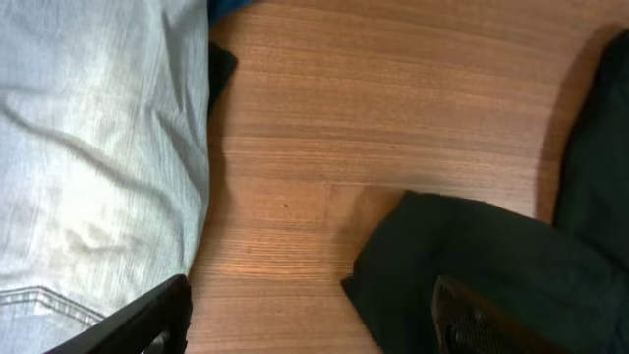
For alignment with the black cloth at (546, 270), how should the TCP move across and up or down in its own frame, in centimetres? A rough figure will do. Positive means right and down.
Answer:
25, 17
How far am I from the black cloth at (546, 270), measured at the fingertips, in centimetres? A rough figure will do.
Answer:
36
